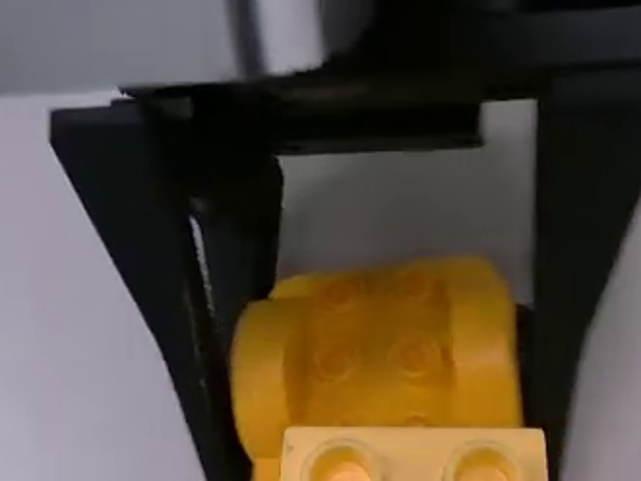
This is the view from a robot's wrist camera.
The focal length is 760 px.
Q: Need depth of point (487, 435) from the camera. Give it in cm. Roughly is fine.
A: Point (487, 435) sits 9 centimeters from the camera.
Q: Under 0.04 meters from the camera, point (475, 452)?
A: No.
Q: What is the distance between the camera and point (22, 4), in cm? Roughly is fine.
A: The z-distance from the camera to point (22, 4) is 7 centimeters.
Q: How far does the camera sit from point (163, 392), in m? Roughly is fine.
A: Looking through the camera, point (163, 392) is about 0.19 meters away.
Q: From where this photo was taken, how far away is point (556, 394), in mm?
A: Point (556, 394) lies at roughly 130 millimeters from the camera.
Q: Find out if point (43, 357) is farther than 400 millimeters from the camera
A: No.
